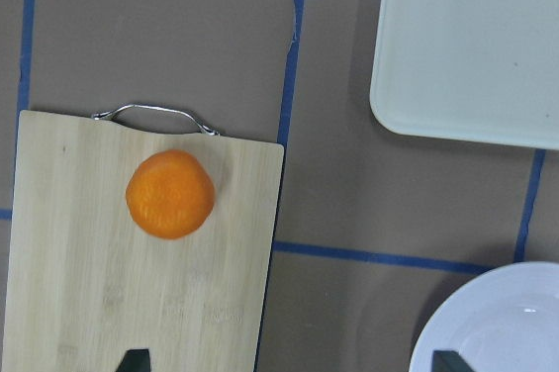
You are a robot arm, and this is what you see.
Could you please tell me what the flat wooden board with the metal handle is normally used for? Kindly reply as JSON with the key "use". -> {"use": "cutting and preparing food"}
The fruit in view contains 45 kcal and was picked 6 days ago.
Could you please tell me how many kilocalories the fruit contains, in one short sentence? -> The fruit contains 45 kcal.
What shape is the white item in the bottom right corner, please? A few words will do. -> Round, like a circle
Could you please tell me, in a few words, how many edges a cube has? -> Twelve edges
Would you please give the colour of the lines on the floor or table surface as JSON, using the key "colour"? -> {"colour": "blue"}
Can the hand, opened 11 cm, get around the orange at (x=170, y=193)? Return a boolean. -> True
